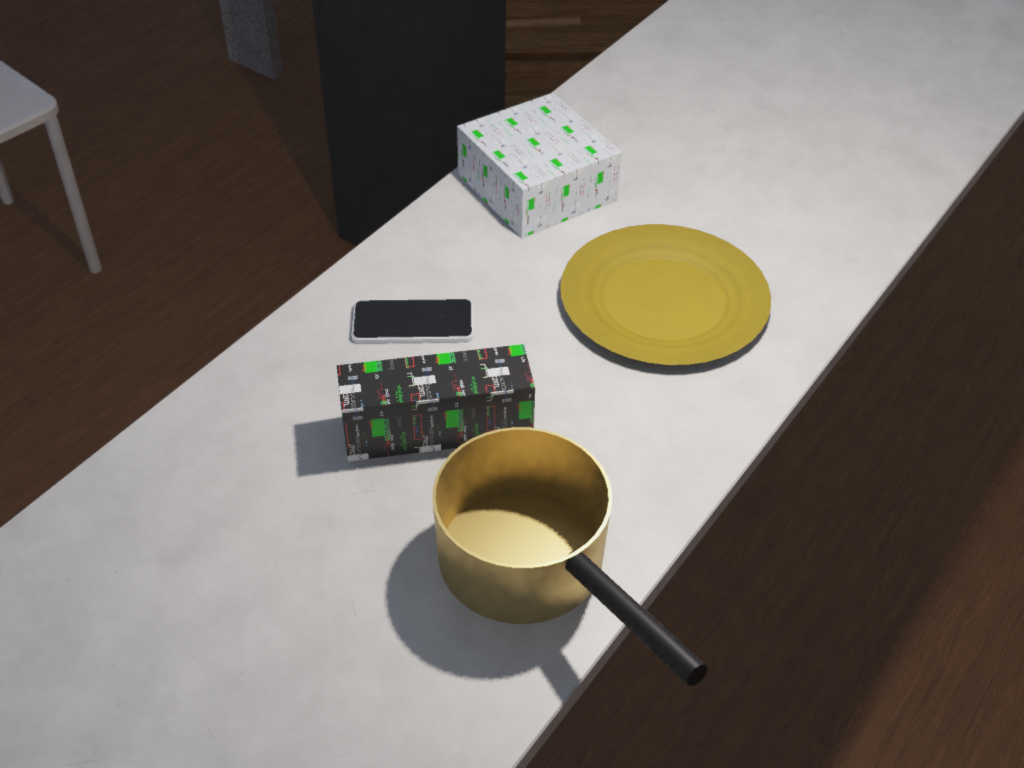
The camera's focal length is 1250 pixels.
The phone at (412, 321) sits 1.5 m from the camera.
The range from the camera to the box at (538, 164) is 1.6 m.
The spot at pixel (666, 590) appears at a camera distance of 2.4 m.
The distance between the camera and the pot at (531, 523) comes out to 1.3 m.
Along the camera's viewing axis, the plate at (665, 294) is 1.5 m out.
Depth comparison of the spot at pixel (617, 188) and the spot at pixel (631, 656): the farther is the spot at pixel (631, 656).
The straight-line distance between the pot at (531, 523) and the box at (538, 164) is 0.5 m.
